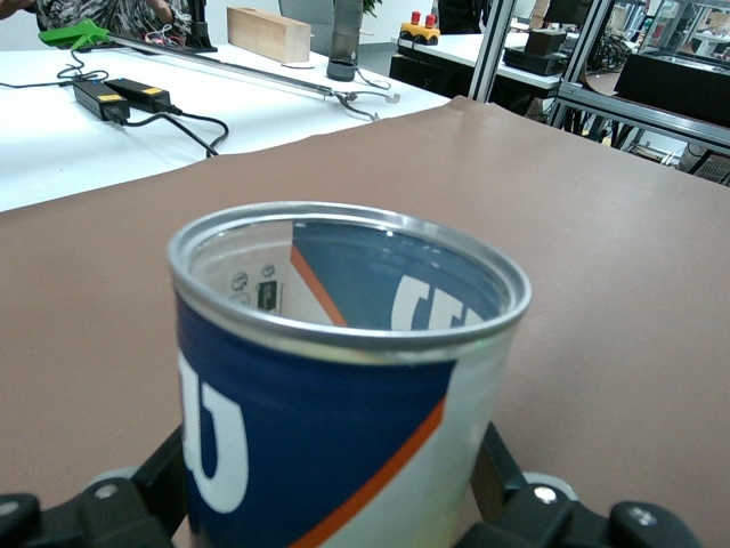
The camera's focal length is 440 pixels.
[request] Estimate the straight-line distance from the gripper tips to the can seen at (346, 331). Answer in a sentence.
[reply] The straight-line distance between the gripper tips and the can seen at (346, 331) is 9 centimetres.
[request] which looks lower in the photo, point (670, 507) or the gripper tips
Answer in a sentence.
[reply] Point (670, 507) is lower in the photo.
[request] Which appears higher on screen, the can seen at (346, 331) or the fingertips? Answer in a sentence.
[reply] The can seen at (346, 331) is higher in the camera image.
